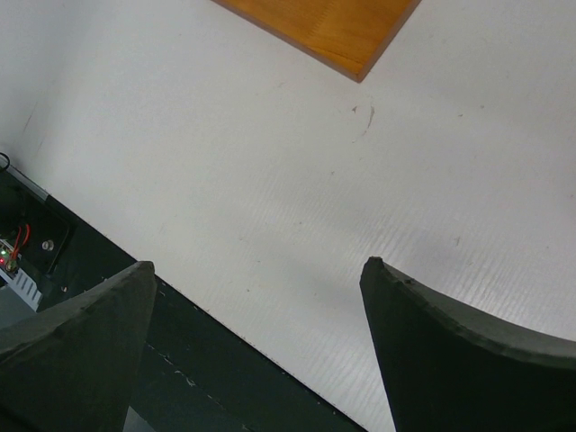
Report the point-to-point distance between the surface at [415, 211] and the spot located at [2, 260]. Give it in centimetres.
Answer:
About 49.0 cm.
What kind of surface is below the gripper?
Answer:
A pale, scuffed tabletop.
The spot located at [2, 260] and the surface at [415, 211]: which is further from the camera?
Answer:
The spot located at [2, 260].
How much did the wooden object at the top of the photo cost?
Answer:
The photo can't show its price.
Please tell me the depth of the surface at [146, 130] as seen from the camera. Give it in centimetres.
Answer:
About 42.4 cm.
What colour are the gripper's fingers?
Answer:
The gripper's fingers are black.
